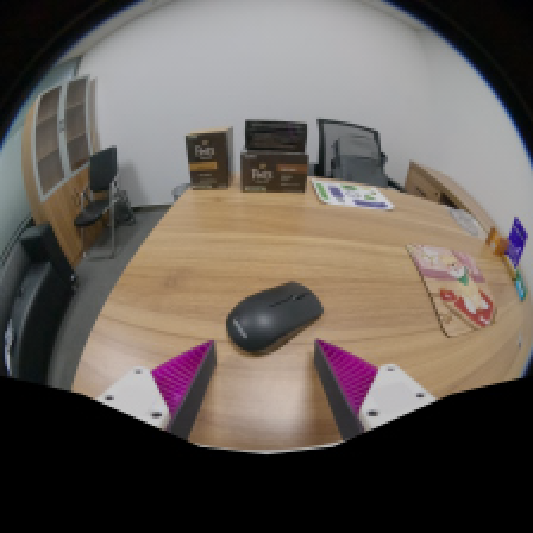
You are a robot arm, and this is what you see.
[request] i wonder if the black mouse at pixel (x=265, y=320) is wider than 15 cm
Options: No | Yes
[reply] No
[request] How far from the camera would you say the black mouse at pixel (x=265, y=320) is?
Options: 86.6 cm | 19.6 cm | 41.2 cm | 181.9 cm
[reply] 19.6 cm
